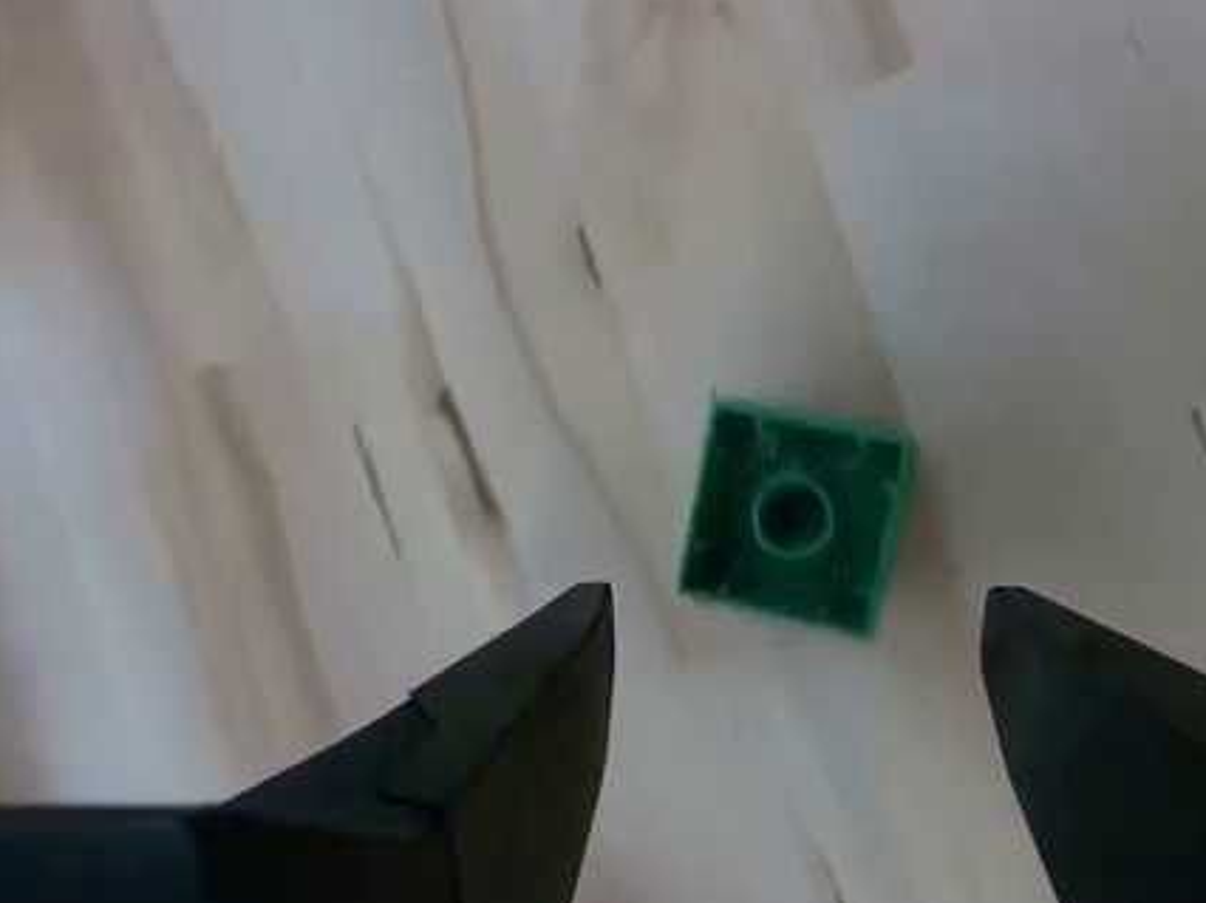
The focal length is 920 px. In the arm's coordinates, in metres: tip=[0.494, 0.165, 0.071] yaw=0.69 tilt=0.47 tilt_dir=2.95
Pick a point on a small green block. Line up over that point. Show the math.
Small green block: at (796, 516)
Spot straight below the gripper: (858, 591)
Offset right in the picture ≈ -0.010 m
Offset up in the picture ≈ 0.012 m
Picture right, in the arm's axes = (cos(yaw), sin(yaw)) = (cos(0.69), sin(0.69)) = (0.771, 0.637)
Picture up, in the arm's axes = (-sin(yaw), cos(yaw)) = (-0.637, 0.771)
Move = offset right × picture right + offset up × picture up = -0.010 × (0.771, 0.637) + 0.012 × (-0.637, 0.771) = (-0.015, 0.003) m
Target = tip + move = (0.494, 0.165) + (-0.015, 0.003) = (0.479, 0.168) m
Distance to move = √((-0.015)² + 0.003²) = 0.015 m
Lined up before moving (within 0.02 m)? 0.015 < 0.02, so yes
